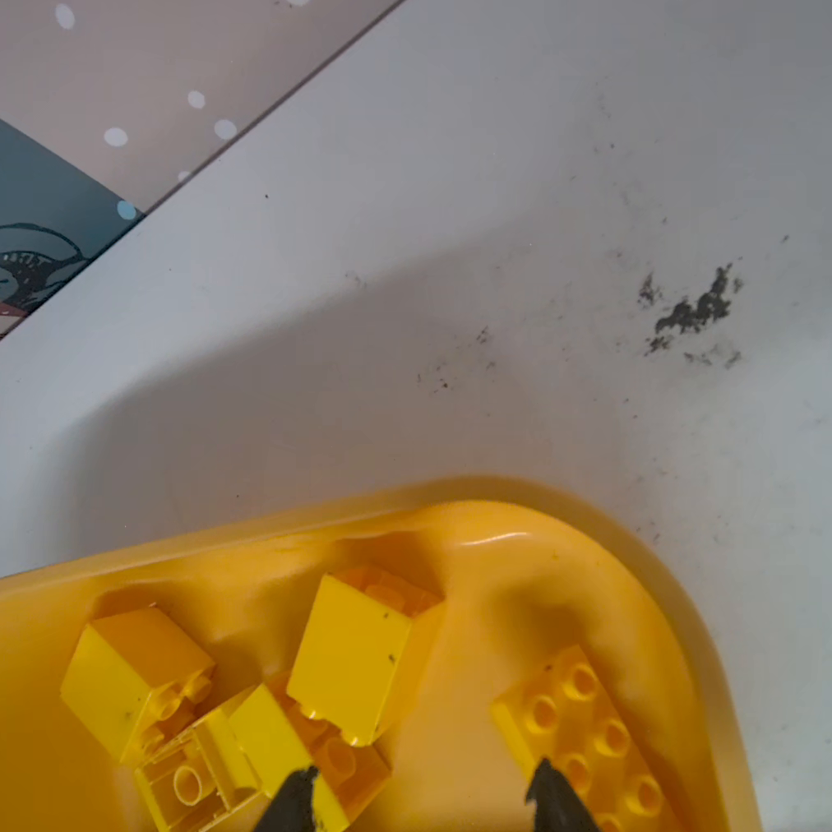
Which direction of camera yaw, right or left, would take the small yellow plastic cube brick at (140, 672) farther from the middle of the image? right
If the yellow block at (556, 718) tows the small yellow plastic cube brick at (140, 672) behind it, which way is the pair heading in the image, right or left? right
